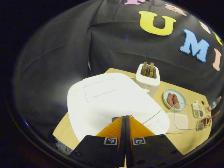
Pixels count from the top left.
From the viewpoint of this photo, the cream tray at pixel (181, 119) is 25 cm away.
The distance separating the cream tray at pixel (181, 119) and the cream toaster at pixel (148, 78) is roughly 38 cm.
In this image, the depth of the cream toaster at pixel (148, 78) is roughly 36 cm.
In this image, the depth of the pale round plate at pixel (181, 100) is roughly 38 cm.
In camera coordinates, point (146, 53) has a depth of 57 cm.
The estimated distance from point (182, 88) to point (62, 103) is 138 cm.
